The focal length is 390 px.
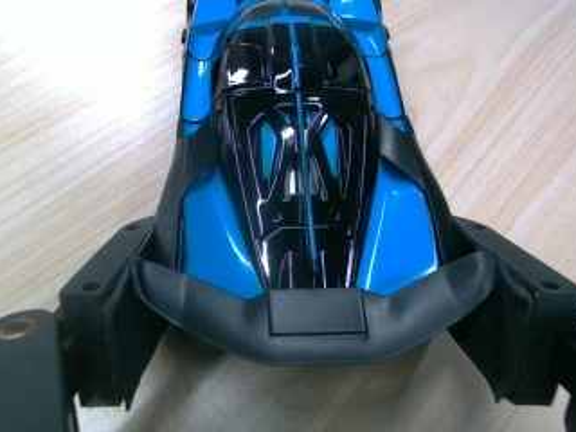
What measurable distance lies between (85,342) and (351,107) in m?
0.070

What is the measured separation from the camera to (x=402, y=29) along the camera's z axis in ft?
0.550

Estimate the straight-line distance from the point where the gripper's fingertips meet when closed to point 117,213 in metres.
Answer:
0.055

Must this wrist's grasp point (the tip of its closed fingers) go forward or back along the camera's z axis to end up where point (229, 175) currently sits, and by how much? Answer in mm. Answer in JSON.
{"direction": "back", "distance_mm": 33}

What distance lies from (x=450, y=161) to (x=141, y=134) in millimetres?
105

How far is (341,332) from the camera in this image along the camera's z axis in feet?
0.204

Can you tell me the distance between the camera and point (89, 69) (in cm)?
14.6

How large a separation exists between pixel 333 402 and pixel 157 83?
0.402 ft

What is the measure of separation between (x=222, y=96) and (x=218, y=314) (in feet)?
0.166

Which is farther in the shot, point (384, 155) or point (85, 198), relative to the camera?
point (85, 198)

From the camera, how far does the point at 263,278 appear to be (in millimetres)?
72

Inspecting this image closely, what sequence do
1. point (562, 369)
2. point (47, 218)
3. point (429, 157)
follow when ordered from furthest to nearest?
point (429, 157), point (47, 218), point (562, 369)

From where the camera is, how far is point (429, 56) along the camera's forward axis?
159 mm

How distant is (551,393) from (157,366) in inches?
3.21

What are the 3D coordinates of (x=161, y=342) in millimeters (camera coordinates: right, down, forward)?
(-32, 32, 97)

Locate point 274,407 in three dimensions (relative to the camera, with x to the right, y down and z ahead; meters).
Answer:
(-0.003, 0.045, 0.092)

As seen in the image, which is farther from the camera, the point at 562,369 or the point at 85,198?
the point at 85,198

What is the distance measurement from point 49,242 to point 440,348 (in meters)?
0.111

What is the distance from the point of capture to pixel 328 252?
75mm

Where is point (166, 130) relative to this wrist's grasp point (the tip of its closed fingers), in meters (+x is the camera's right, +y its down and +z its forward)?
(-0.044, -0.037, 0.018)

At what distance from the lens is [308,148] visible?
0.269 ft

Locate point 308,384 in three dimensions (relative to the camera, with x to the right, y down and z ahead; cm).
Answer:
(0.5, 4.1, 9.5)

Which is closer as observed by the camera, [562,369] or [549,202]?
[562,369]

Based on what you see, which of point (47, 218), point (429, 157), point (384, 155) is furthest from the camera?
point (429, 157)

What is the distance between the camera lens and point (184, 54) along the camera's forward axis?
11.4 cm

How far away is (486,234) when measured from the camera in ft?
0.273

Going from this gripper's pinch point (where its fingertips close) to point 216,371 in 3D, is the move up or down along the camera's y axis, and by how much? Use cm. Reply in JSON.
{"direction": "down", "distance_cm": 3.1}
